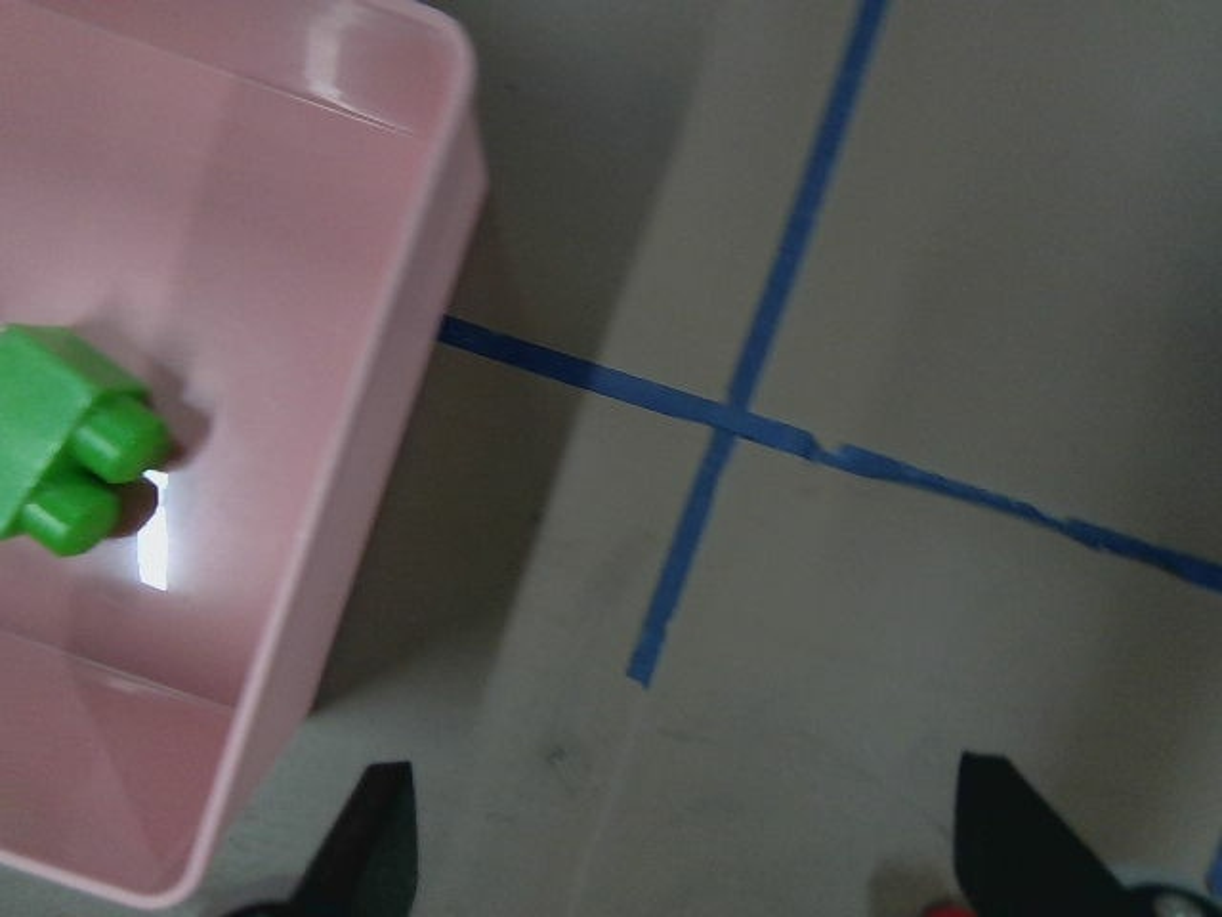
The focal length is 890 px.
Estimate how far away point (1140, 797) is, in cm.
34.2
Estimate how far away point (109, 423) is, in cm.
29.7
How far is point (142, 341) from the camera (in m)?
0.313
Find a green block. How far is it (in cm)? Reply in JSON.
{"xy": [83, 434], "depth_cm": 29.5}
